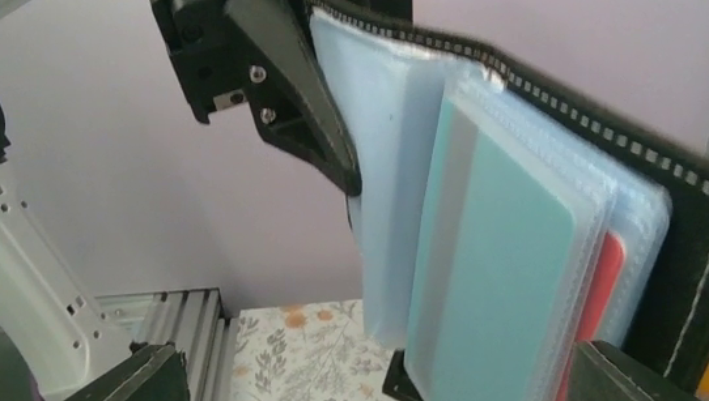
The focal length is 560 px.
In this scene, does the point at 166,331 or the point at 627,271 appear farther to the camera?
the point at 166,331

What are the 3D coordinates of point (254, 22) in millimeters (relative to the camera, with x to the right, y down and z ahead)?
(-34, -61, 192)

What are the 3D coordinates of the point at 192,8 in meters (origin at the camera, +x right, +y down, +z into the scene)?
(-0.057, -0.068, 0.196)

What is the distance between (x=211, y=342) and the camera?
728mm

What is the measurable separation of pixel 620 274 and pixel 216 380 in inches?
25.49

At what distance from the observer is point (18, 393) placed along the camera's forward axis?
653 mm

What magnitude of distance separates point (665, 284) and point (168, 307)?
30.59 inches

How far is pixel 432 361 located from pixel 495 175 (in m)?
0.07

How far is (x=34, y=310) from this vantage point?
42.4 cm

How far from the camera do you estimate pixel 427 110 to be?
0.444 feet

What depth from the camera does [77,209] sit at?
0.74 metres

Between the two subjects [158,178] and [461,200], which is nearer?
[461,200]

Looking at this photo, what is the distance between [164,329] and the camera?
0.75m

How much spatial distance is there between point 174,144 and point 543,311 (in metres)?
0.67

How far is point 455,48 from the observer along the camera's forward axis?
0.13 metres

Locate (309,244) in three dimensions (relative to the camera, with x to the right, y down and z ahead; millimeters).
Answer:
(-63, 62, 796)

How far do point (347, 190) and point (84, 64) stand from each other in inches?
23.19

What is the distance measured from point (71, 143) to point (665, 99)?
30.55 inches

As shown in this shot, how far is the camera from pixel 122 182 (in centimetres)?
72.8

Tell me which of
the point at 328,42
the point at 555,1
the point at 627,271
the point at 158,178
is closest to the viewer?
the point at 627,271

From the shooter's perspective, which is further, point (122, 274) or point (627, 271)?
point (122, 274)

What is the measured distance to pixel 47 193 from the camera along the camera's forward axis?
2.386 ft

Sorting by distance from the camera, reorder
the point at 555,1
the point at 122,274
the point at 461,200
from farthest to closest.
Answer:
the point at 122,274 > the point at 555,1 > the point at 461,200
